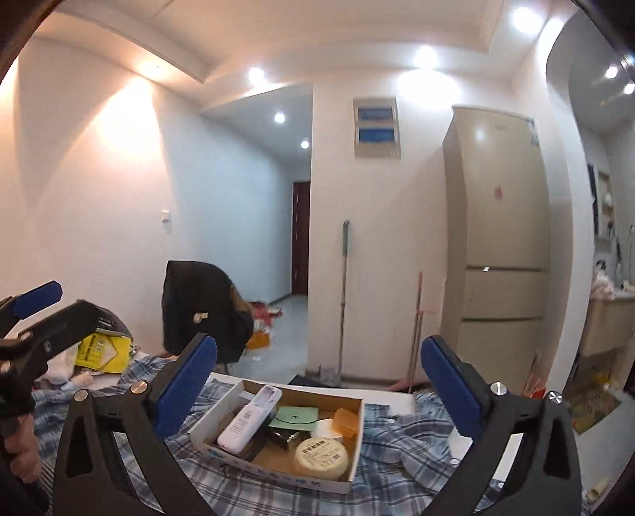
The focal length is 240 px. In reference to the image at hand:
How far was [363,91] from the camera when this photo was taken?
4.897 feet

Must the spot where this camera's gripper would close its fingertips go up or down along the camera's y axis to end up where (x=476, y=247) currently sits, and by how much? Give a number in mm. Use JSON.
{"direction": "up", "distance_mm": 120}

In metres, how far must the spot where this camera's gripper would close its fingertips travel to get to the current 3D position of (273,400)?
0.293

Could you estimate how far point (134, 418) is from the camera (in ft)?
0.151

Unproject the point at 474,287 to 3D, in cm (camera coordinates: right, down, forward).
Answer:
(74.0, 10.3, 96.8)

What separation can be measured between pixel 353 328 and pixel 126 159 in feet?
7.032

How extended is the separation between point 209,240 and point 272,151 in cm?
195.6

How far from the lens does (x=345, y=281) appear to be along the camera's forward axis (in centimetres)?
163.8

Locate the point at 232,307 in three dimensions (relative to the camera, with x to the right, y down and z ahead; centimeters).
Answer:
(-53.2, 27.1, 147.6)

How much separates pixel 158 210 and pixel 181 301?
36.49 inches

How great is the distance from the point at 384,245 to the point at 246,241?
213.0 cm

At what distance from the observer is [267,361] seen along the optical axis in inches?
80.03

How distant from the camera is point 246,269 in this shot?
3.211m

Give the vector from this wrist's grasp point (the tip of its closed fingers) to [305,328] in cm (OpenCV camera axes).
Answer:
(-13.1, 74.2, 279.4)

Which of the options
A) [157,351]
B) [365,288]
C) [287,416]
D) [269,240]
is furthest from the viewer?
[269,240]

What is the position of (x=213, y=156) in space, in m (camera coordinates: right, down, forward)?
(-1.141, -1.207, 2.352)

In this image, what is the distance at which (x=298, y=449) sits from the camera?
0.254 metres

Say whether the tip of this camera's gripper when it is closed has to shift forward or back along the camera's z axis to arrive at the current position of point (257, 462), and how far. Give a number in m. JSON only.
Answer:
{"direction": "forward", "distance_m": 0.132}

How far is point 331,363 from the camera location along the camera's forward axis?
170.5 centimetres

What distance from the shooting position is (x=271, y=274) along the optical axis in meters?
3.906

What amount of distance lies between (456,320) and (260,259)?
2939 mm

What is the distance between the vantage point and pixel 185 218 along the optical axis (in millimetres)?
2072

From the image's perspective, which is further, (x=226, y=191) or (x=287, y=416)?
(x=226, y=191)

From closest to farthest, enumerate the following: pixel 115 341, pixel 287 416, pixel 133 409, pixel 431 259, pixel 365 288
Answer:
pixel 133 409
pixel 287 416
pixel 115 341
pixel 431 259
pixel 365 288

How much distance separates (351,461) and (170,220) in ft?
7.305

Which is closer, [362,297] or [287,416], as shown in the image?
[287,416]

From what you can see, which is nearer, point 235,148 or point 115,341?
point 115,341
